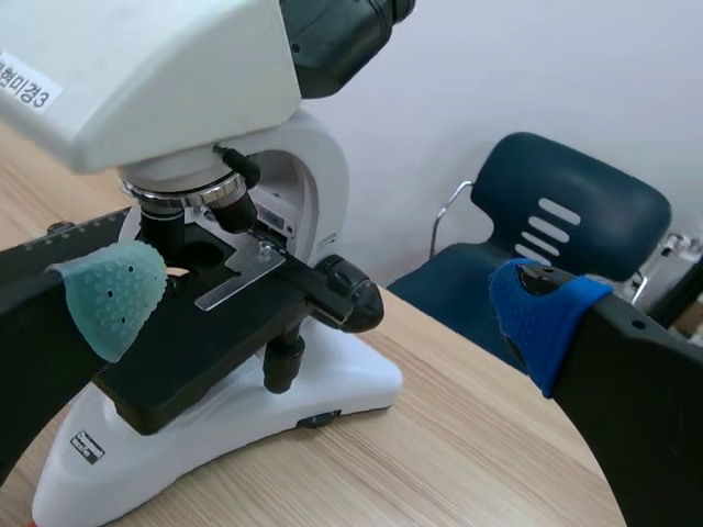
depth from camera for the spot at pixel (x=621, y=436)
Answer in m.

Approximately 0.077 m

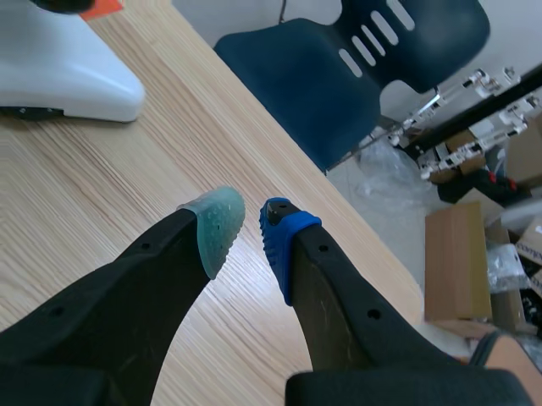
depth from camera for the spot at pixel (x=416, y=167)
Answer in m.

Approximately 1.690 m

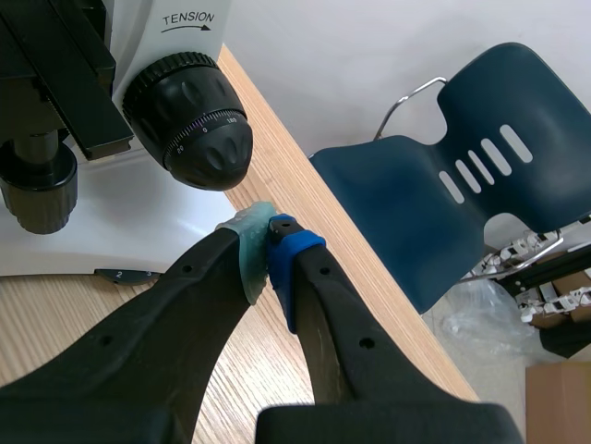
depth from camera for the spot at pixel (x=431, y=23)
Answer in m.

Approximately 0.903 m

